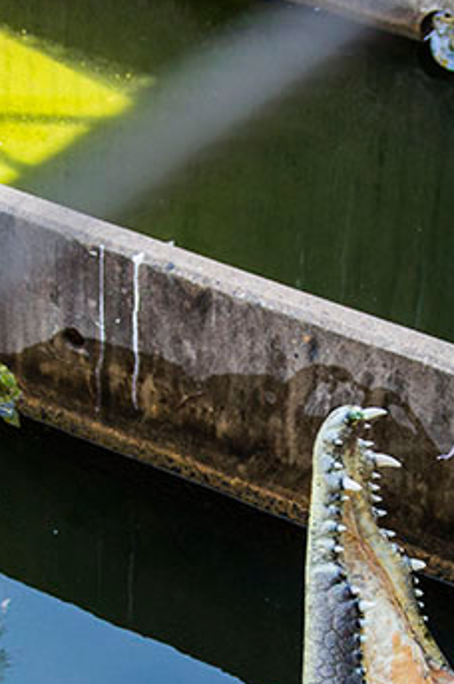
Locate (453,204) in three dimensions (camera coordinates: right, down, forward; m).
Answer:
(1.26, -0.76, 9.55)

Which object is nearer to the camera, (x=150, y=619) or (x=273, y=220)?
(x=150, y=619)

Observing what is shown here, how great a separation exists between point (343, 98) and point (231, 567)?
4299mm

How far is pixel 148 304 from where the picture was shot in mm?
6852

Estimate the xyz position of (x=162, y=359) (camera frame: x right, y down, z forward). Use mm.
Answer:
(-264, 75, 6931)

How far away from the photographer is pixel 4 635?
6433mm

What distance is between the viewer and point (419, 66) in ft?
35.0

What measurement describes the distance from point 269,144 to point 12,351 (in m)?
3.10

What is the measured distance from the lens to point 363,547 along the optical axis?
4.36 m

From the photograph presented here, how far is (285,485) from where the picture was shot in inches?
271

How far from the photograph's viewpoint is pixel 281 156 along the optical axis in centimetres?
984

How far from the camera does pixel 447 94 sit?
10426 mm

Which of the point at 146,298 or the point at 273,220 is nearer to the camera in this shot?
the point at 146,298

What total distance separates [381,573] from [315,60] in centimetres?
670

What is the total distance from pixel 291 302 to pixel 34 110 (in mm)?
3682

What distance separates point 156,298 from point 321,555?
2.91 meters

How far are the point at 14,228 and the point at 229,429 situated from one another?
1.20 meters

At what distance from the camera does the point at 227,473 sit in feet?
23.0

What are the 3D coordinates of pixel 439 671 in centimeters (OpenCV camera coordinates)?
(55, 86, 435)

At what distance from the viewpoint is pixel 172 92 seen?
33.6 feet
